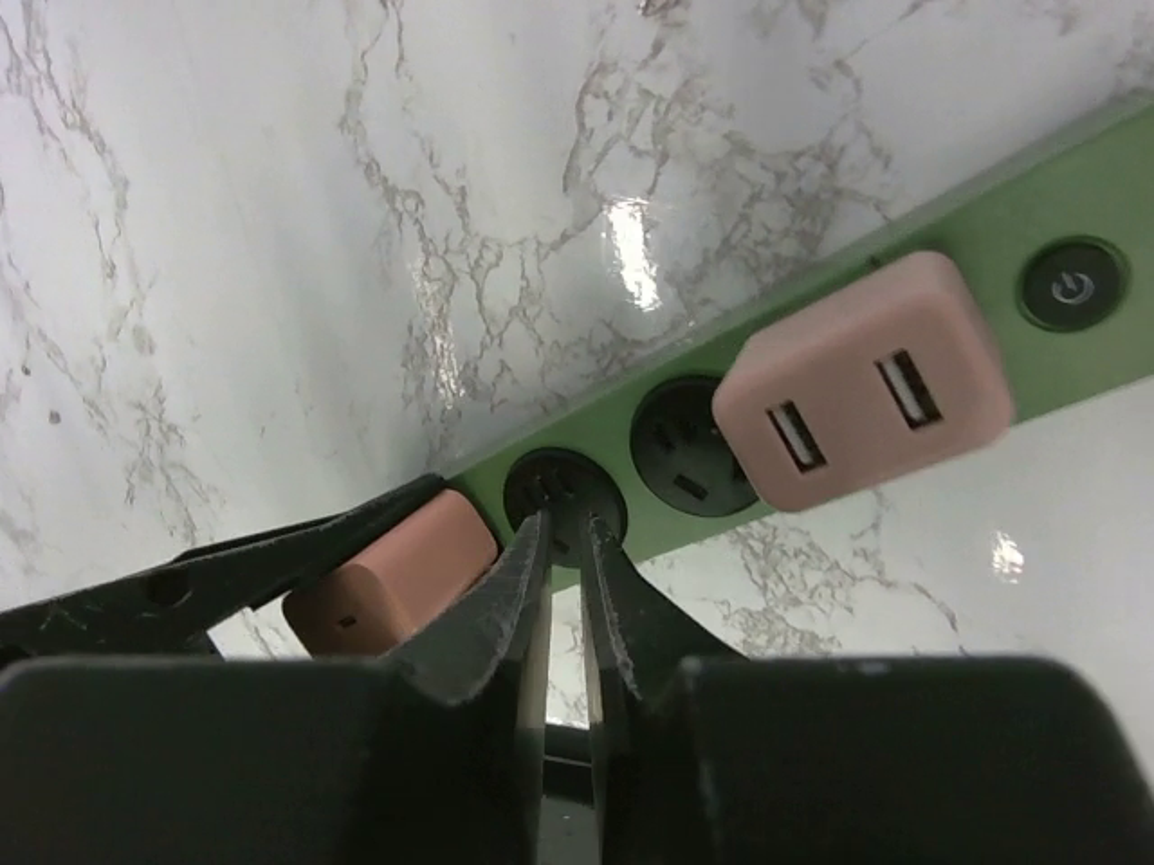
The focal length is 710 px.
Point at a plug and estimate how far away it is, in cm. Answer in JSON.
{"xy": [381, 591], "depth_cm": 17.1}
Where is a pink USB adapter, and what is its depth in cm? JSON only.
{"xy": [862, 382], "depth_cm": 10.4}
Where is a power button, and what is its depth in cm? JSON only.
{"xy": [1070, 283], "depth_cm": 12.7}
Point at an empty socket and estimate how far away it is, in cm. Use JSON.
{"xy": [565, 492], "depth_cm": 19.0}
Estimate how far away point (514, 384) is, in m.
0.223
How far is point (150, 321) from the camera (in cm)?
28.5
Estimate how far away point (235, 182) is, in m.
0.241
